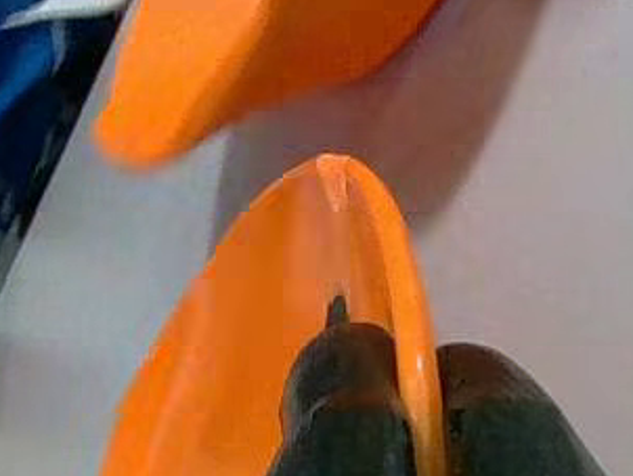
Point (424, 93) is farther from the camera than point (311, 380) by 5.2 inches.
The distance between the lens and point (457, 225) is 7.2 inches.
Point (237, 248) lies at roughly 7.7 inches from the camera.
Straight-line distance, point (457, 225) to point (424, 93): 1.8 inches.
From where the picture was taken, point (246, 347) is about 8.0 inches away.
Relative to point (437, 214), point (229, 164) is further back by 5.3 inches.
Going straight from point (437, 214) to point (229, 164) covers 5.8 inches.
